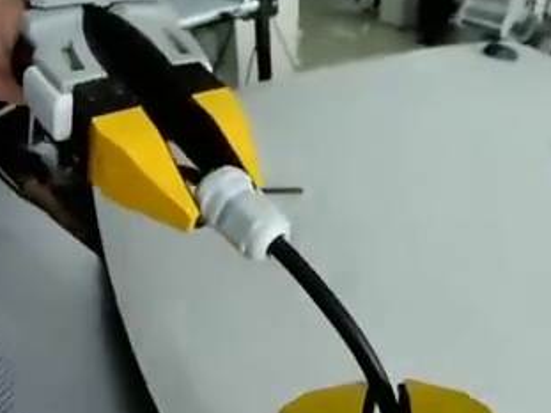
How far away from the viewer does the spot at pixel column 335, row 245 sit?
0.343 m
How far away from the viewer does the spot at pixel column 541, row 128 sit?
0.492 m
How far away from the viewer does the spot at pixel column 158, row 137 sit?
0.120 m
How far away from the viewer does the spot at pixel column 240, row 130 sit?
0.140 m
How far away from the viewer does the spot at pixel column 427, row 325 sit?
0.265 m
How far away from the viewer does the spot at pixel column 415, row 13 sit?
3.303 m
